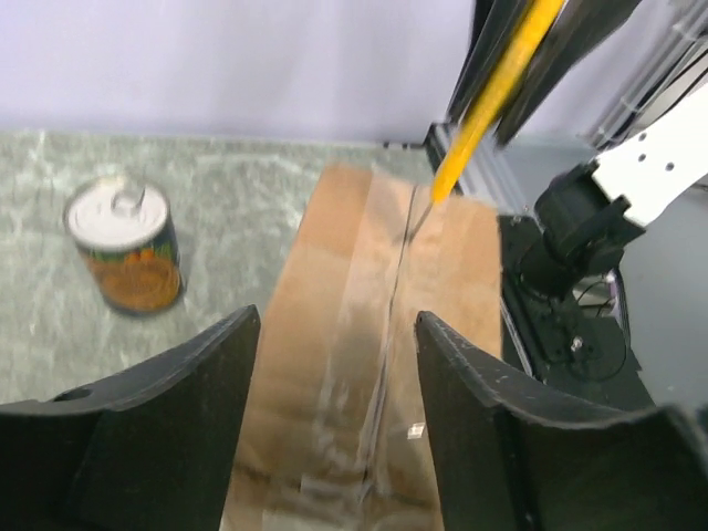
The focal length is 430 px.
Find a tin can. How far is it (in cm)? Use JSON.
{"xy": [116, 216], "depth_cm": 32.8}
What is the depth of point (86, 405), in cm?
6.7
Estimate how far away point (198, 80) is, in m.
0.537
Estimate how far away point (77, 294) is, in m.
0.397
